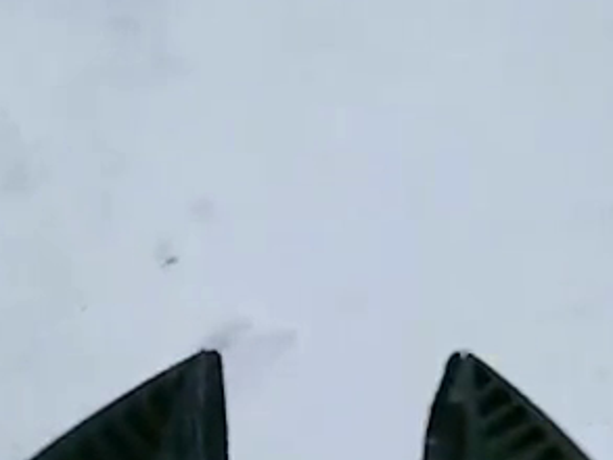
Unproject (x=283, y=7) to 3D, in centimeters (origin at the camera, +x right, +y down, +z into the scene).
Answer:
(-0.5, -4.7, 20.1)

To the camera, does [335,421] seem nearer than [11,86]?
No

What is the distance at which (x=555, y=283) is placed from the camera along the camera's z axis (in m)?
0.276

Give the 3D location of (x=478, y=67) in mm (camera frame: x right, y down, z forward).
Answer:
(41, -38, 228)

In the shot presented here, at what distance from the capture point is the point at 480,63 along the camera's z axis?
228 millimetres

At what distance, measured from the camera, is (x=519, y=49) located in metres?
0.230

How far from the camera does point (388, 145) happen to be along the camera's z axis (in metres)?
0.229

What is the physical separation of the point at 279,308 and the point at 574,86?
0.093 m

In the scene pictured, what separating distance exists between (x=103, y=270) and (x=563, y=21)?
12.4cm

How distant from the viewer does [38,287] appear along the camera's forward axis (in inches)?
8.31

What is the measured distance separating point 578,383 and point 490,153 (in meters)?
0.101

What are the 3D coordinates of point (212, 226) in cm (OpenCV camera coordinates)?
(-2.2, -0.1, 22.1)

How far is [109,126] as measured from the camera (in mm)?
199

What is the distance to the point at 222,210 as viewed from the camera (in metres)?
0.220

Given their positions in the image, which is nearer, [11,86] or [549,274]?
[11,86]

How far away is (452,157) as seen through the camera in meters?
0.238

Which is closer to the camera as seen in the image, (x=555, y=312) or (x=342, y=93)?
(x=342, y=93)

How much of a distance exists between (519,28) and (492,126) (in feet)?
0.081

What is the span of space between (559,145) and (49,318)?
5.39 inches

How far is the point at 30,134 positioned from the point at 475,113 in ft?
0.350

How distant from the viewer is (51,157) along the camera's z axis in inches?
7.77
